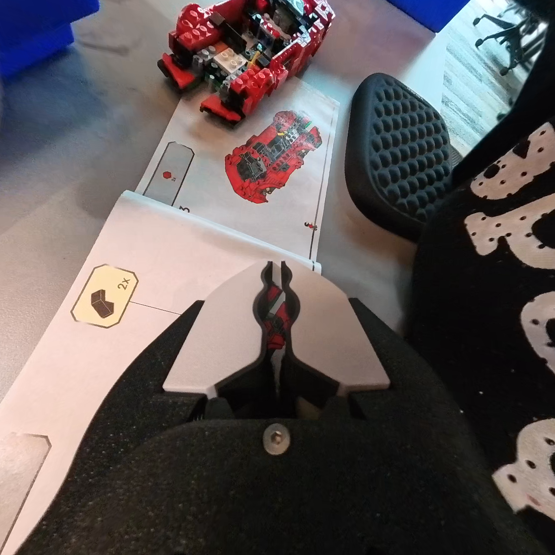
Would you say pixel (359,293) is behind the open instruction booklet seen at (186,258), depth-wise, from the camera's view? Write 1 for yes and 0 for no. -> 1
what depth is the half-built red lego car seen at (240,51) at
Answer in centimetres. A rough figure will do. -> 18 centimetres from the camera.
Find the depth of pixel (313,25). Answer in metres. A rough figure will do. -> I'd say 0.20 metres.
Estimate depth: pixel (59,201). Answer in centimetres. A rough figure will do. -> 13 centimetres or so.
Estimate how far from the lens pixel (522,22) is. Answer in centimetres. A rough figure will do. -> Estimated at 245 centimetres.
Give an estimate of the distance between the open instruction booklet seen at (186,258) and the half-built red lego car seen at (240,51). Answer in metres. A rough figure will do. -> They're about 0.17 metres apart.
